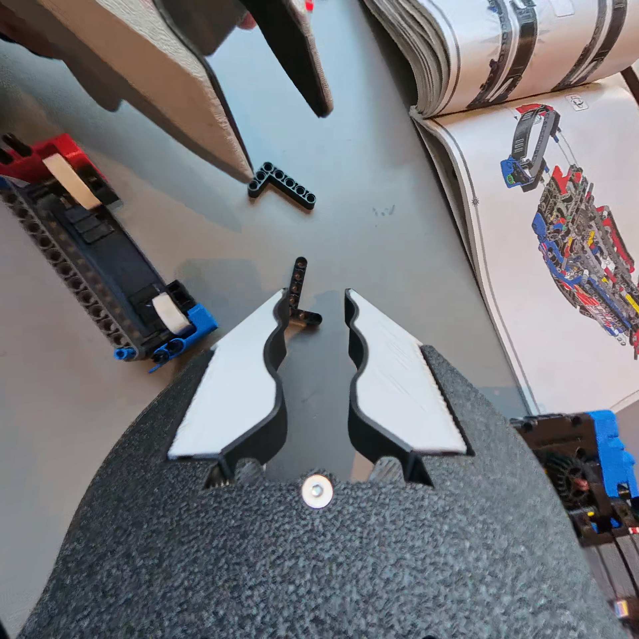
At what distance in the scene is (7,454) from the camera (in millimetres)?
129

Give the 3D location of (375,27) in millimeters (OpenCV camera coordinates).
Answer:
(43, -224, 206)

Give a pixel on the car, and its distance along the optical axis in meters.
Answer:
(587, 467), 0.139 meters

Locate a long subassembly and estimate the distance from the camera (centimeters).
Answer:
[97, 259], 14.5 centimeters

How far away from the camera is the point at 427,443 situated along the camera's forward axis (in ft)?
0.212

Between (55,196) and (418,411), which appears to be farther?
(55,196)

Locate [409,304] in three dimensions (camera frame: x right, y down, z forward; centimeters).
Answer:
(6.2, -1.0, 18.4)

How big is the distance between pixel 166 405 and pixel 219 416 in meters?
0.016

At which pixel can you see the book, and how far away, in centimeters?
(553, 242), 20.6 centimeters

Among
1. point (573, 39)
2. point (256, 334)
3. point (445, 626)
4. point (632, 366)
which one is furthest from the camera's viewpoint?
point (632, 366)

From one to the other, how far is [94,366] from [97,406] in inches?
0.82

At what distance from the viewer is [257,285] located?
0.539 ft

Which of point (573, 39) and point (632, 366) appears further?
point (632, 366)

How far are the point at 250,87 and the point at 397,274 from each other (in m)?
0.159

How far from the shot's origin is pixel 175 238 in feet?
0.517

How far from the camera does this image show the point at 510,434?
0.066 m

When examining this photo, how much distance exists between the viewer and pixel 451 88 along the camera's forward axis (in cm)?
16.8

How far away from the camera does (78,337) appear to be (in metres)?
0.141

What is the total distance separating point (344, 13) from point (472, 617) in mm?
318

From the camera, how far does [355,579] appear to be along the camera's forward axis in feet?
0.135
